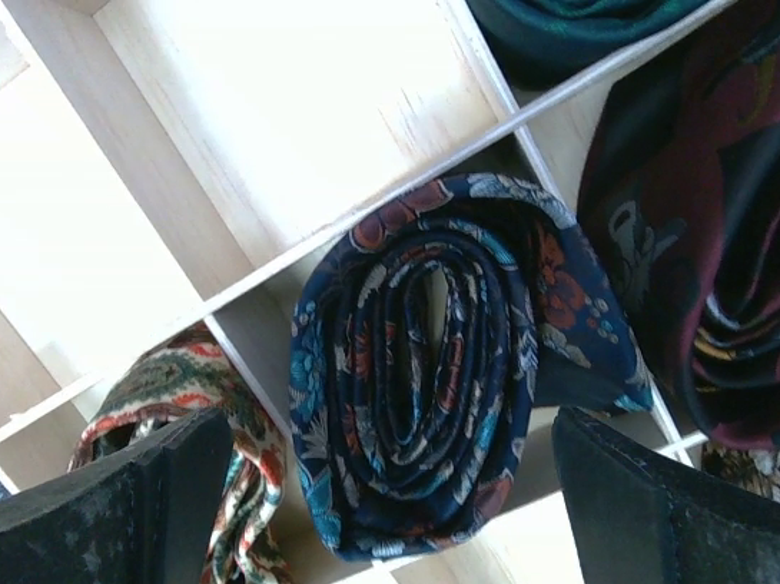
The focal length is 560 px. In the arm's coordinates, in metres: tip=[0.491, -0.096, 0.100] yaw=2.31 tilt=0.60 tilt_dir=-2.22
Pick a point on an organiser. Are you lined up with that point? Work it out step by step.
Organiser: pixel (162, 158)
Where the gripper would land if lowered straight down: (409, 368)
Gap right in the image ~ -0.087 m
Gap up in the image ~ 0.071 m
Image right, in the arm's axes = (cos(yaw), sin(yaw)) = (cos(2.31), sin(2.31)) = (-0.674, 0.739)
Image up, in the arm's axes = (-sin(yaw), cos(yaw)) = (-0.739, -0.674)
Move = gap right * image right + gap up * image up = -0.087 * (-0.674, 0.739) + 0.071 * (-0.739, -0.674) = (0.006, -0.112) m
Target = tip + move = (0.491, -0.096) + (0.006, -0.112) = (0.497, -0.208) m
Length of the move = sqrt(0.006**2 + (-0.112)**2) = 0.112 m
Lined up (within 0.02 m)? 0.112 >= 0.02, so no
